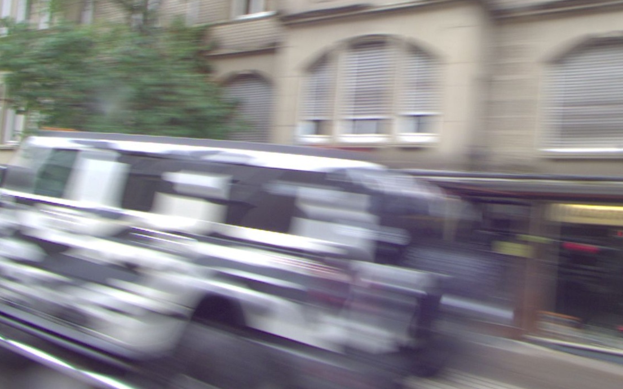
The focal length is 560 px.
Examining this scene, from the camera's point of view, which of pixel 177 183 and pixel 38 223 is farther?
pixel 38 223

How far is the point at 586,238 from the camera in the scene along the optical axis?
791 cm

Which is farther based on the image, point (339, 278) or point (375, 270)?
point (375, 270)

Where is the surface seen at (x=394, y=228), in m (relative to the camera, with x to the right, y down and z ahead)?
(0.52, 0.20, 3.36)

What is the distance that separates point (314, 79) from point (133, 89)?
152 inches

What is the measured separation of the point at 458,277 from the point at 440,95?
280 inches

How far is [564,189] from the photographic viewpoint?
23.7 ft

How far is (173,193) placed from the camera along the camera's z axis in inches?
162

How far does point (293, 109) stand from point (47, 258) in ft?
26.0

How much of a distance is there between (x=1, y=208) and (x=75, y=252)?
901mm

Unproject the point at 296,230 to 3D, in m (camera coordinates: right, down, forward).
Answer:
(-0.07, 0.19, 3.04)

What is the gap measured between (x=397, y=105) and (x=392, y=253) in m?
7.21

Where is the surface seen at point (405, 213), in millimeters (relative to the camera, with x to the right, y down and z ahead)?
(617, 121, 3598)

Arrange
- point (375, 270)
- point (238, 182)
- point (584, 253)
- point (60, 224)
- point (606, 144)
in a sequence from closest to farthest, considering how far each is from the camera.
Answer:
point (375, 270) → point (238, 182) → point (60, 224) → point (584, 253) → point (606, 144)

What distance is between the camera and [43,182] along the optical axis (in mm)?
4575

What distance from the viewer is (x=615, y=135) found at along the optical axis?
8953mm

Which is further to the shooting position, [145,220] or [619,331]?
[619,331]

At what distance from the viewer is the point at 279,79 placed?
39.1ft

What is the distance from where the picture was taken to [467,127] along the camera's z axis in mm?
9606

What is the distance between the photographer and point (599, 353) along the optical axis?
288 inches

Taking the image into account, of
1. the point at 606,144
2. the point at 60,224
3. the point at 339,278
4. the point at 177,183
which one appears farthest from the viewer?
the point at 606,144

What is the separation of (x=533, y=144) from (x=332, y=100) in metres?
3.94

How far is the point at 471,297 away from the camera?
327cm
